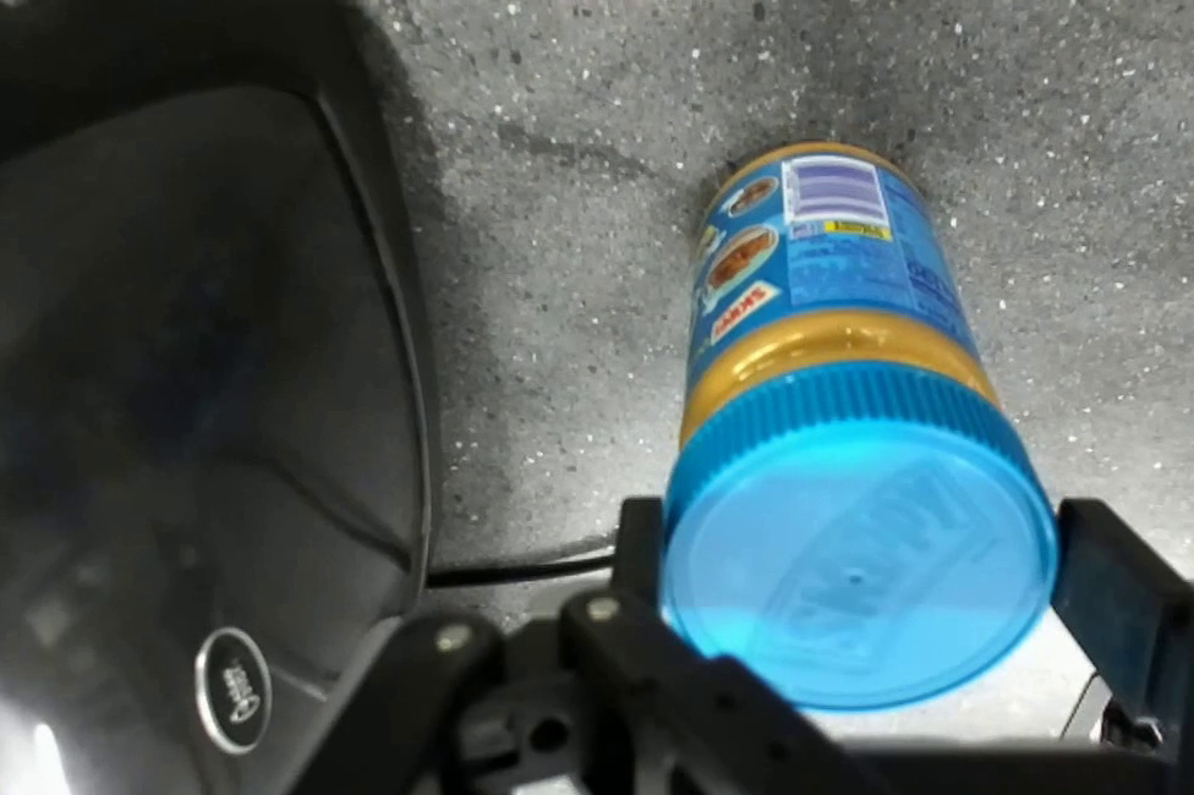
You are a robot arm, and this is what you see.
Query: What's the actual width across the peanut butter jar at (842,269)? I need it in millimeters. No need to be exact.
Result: 68 mm
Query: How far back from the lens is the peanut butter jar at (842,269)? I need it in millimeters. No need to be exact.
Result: 200 mm
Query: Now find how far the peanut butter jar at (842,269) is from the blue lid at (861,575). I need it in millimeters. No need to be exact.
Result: 74 mm
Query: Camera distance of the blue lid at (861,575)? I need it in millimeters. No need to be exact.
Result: 159 mm
